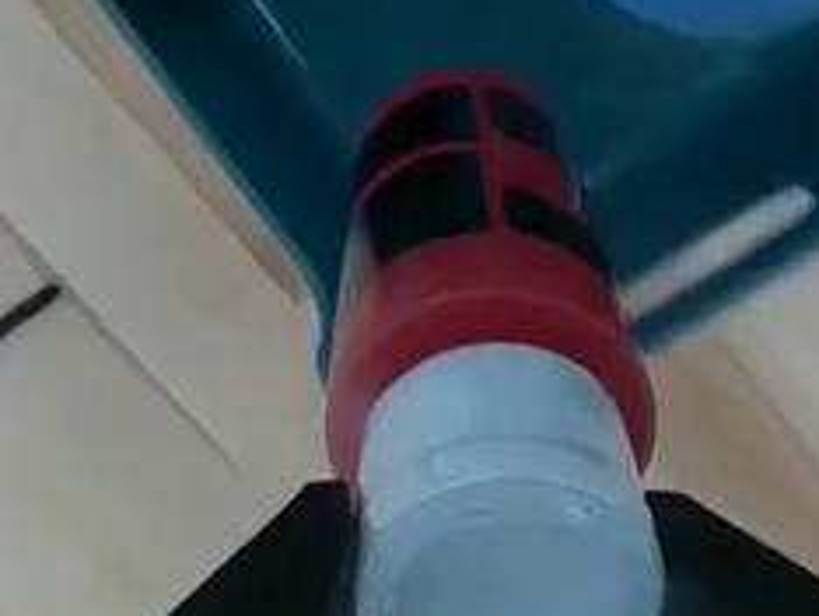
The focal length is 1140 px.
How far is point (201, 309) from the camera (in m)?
0.30
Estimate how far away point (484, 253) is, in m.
0.12
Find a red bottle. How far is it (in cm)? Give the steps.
Pixel: (481, 355)
Edge pixels: (327, 403), (649, 383)
Apparent size = sqrt((649 - 327)^2 + (403 - 383)^2) = 323 px
Physical size ≈ 3.2 cm
Distance from the camera = focal length * physical size / apparent size = 1140 * 3.2 / 323 = 11.3 cm
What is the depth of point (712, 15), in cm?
12.4
